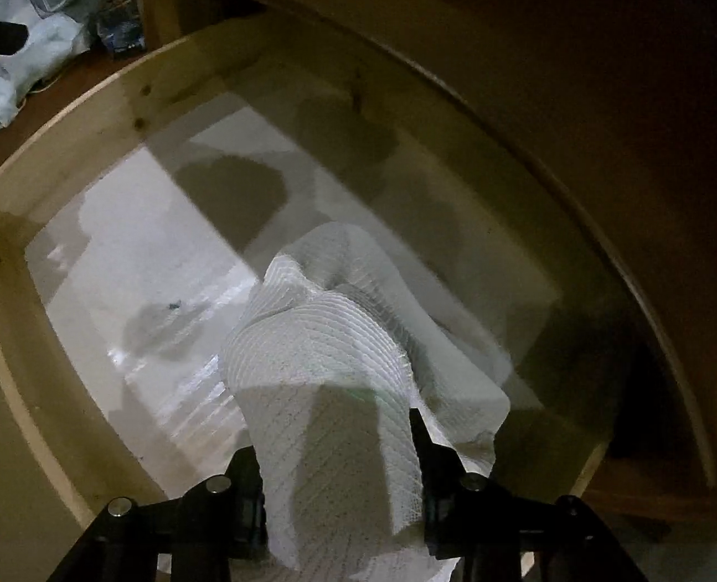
camera depth of the point at 87,421: 12.8 centimeters
range the point at 231,547 to the point at 550,321: 25.2 centimeters
depth difference (the point at 276,107 farther than the point at 409,488): 17.0 centimeters
the point at 470,447 camera depth: 11.5 centimeters
point-to-point distance the point at 87,421–the point at 409,488: 16.6 centimeters
real distance the point at 356,286 to the point at 470,447: 7.7 centimeters
distance from camera to the point at 356,286: 13.7 centimeters
